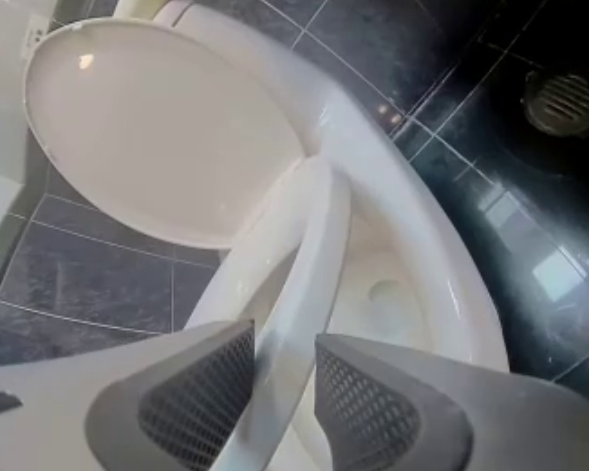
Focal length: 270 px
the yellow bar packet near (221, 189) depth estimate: Yellow bar packet not visible.
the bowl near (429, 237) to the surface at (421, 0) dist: 61.1 cm.
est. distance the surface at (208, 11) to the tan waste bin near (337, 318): Can't see any tan waste bin.
